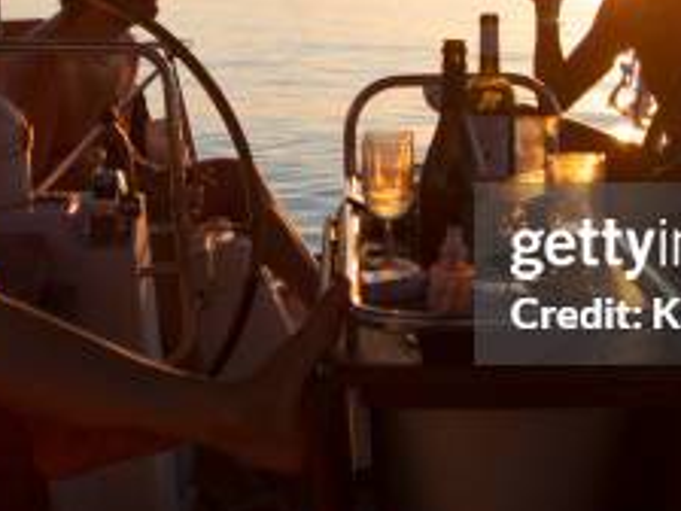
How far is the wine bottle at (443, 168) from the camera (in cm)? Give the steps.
Edge pixels: (449, 39), (435, 263)
Physical size ≈ 31.5 cm
Size in the image = √((449 - 435)² + (263 - 39)²) = 224 px
Focal length ≈ 1550 px
Depth = focal length × physical size / size in the image = 1550 × 31.5 / 224 = 218.0 cm
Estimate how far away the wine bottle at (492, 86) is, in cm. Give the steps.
Edge pixels: (488, 13), (496, 179)
Physical size ≈ 23.8 cm
Size in the image = √((496 - 488)² + (179 - 13)²) = 166 px
Depth = focal length × physical size / size in the image = 1550 × 23.8 / 166 = 222.2 cm
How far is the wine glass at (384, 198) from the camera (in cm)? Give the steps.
Edge pixels: (388, 129), (388, 250)
Physical size ≈ 17.1 cm
Size in the image = 250 - 129 = 121 px
Depth = focal length × physical size / size in the image = 1550 × 17.1 / 121 = 219.0 cm
